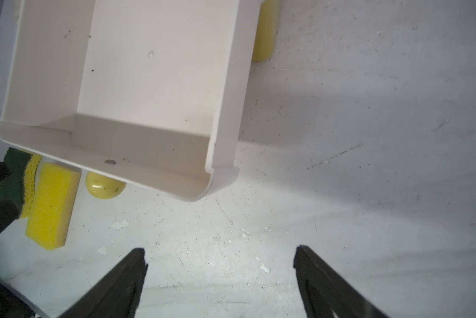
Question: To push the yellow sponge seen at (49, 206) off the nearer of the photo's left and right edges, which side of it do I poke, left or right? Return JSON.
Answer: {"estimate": "right"}

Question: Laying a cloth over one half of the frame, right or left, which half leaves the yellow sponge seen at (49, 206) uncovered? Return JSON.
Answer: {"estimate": "right"}

